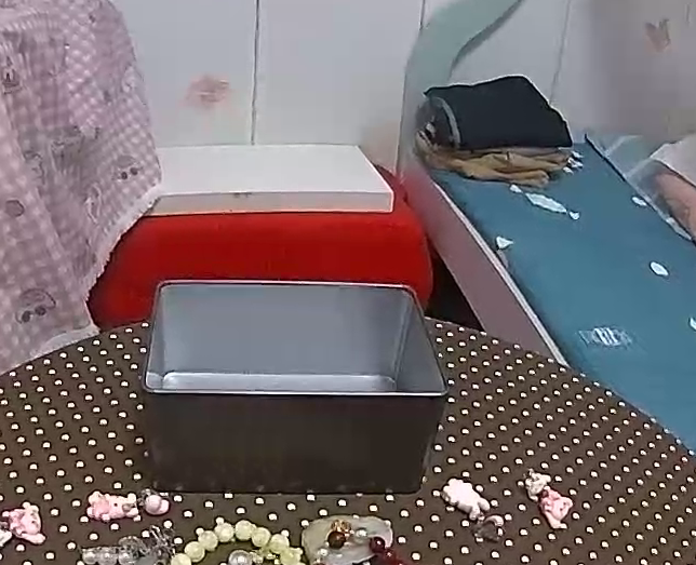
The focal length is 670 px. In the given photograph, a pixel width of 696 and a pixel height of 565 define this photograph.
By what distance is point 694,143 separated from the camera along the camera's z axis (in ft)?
4.894

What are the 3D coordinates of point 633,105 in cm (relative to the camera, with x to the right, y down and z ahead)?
(86.1, -54.0, 181.1)

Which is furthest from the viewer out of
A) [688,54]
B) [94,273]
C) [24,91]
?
[688,54]

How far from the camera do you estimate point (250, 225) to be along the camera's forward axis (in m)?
1.385

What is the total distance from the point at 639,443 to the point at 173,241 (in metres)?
1.116

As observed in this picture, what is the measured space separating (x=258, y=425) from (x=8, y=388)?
0.180 metres

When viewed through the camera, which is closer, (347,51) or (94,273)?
(94,273)

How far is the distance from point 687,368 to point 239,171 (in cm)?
102.6

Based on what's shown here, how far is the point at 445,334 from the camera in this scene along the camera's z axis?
47.4 centimetres

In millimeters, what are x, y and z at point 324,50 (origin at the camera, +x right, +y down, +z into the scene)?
(-33, -575, 1594)

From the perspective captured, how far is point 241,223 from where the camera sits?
1.383 m

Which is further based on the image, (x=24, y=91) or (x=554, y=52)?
(x=554, y=52)

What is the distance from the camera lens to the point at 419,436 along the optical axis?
1.058 ft

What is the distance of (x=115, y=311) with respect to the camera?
140.3 cm

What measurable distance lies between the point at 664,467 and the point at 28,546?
37.9 centimetres

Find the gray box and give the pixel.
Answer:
(291,385)

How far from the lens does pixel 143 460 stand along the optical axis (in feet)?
1.105

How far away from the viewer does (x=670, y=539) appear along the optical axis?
0.338 meters
